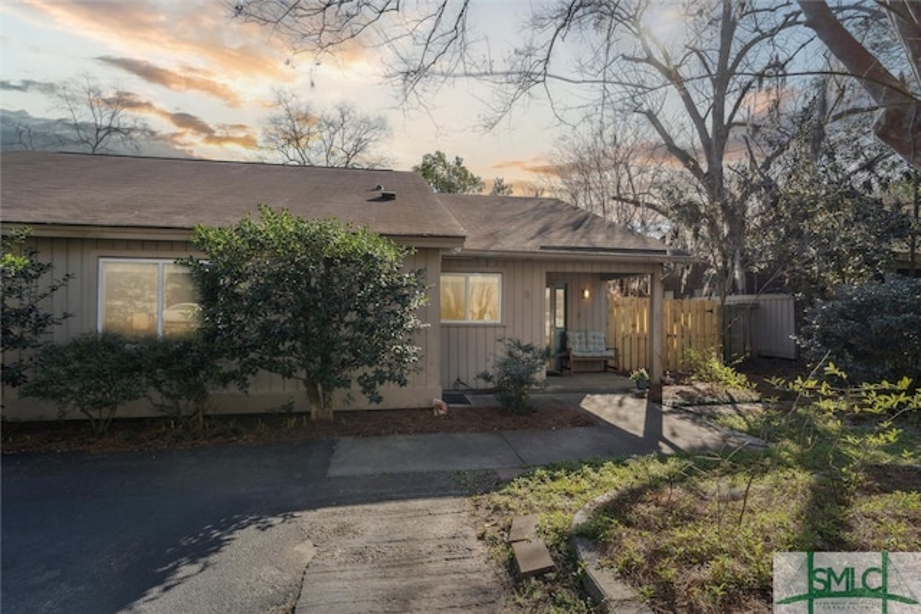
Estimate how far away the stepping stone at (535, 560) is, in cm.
302.1
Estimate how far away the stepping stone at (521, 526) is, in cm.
343.7
